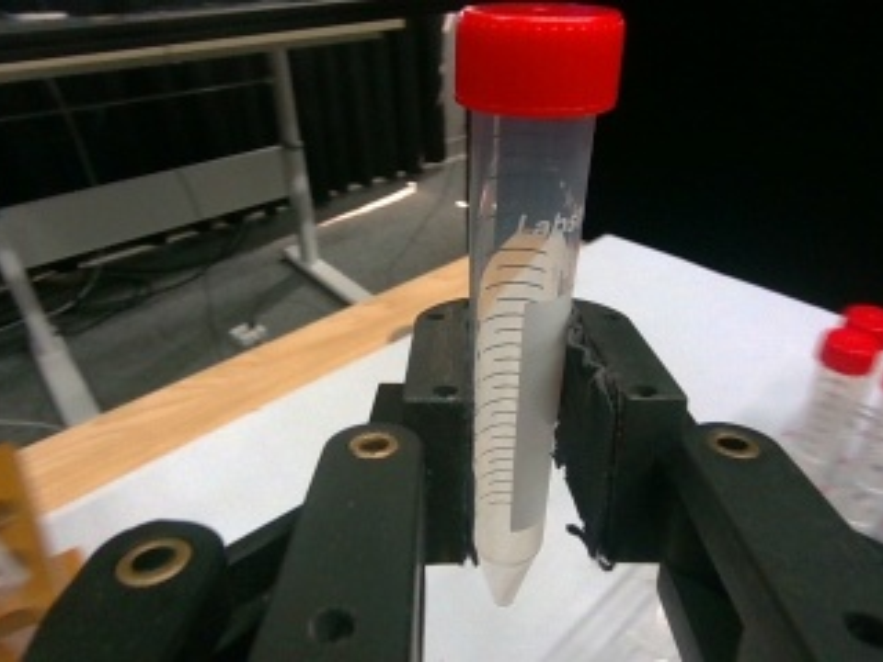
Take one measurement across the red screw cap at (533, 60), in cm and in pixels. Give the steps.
Physical size ≈ 2.0 cm
Endpoints: (456, 60), (619, 60)
Size in pixels = 619 − 456 = 163 px
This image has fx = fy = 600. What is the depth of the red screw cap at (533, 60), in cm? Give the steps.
Distance from the camera = focal length × physical size / size in pixels = 600 × 2.0 / 163 = 7.4 cm
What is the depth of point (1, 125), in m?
1.500
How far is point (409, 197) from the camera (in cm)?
243.9
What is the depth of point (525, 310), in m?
0.079
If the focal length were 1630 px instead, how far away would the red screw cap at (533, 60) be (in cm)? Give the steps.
Distance from the camera = focal length × physical size / size in pixels = 1630 × 2.0 / 163 = 20.0 cm
